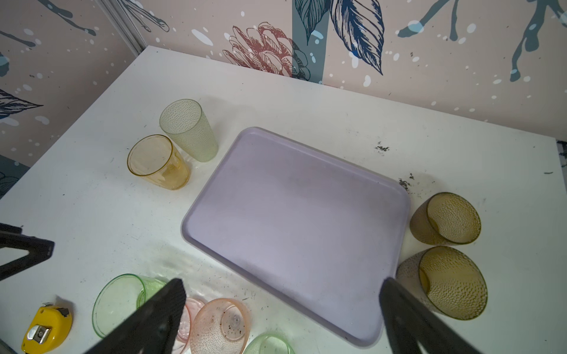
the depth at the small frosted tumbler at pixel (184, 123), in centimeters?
Approximately 41.9 centimeters.
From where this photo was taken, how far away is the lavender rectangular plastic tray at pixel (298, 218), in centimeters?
I'd estimate 38.4 centimeters.
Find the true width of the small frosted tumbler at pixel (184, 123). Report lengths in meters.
0.069 meters wide.
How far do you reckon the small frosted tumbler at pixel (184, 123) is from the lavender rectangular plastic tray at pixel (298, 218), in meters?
Roughly 0.299 meters in a straight line.
